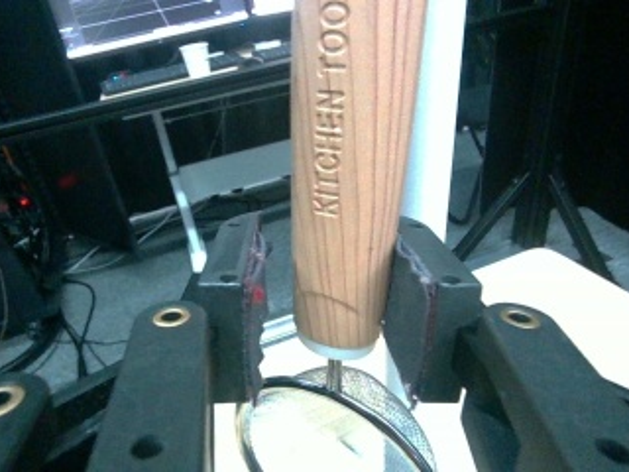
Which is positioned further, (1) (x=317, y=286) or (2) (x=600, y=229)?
(2) (x=600, y=229)

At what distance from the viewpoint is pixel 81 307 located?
145.3 cm

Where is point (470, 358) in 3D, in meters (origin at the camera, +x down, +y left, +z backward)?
(0.021, -0.027, -0.076)

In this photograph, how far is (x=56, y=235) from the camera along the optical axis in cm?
166.9

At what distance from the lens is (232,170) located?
5.100ft

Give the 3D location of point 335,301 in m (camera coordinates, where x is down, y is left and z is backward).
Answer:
(0.015, -0.004, -0.095)

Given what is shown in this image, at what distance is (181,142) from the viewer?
1.660m

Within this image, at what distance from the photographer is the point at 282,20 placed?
1494 mm

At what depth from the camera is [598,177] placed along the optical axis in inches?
58.05

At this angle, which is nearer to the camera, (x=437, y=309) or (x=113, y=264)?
(x=437, y=309)

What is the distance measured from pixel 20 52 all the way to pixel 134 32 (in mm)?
376

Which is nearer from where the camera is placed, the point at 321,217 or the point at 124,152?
the point at 321,217

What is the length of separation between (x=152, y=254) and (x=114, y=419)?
69.78 inches

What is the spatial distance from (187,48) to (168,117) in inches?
21.79

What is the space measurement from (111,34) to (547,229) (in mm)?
1593

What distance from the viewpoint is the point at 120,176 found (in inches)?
68.82

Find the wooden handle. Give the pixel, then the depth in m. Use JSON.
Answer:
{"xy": [352, 168], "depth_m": 0.081}

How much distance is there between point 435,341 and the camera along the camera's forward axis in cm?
8.0
